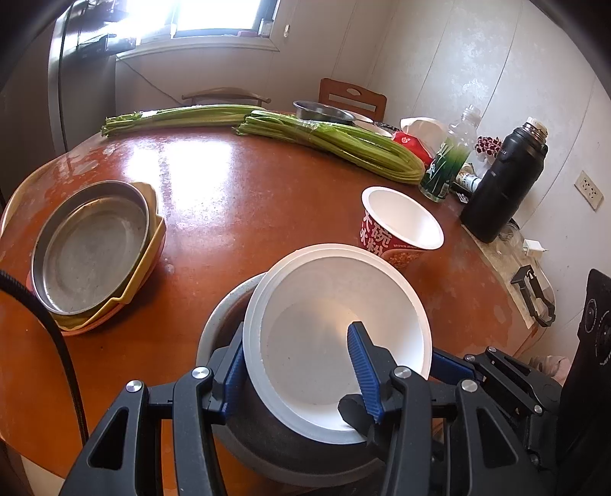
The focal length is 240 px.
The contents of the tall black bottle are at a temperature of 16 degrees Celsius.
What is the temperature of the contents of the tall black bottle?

16 degrees Celsius

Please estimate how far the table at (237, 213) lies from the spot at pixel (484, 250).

17.7 in

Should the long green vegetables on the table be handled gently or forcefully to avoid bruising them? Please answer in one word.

Gently

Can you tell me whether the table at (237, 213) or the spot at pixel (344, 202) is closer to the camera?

The table at (237, 213)

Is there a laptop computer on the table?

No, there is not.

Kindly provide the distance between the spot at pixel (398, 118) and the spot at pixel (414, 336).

51.5 in

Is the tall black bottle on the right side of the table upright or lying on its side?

The tall black bottle is standing upright.

